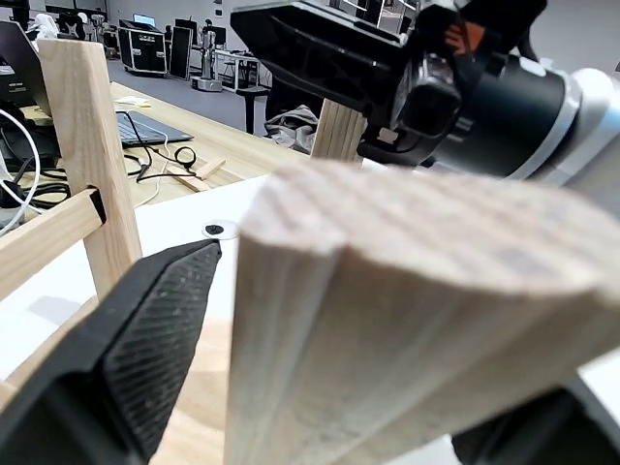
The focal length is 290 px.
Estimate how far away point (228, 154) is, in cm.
77.1
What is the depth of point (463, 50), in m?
0.103
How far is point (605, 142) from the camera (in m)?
0.109
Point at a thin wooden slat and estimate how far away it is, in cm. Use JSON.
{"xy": [74, 65], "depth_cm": 14.0}
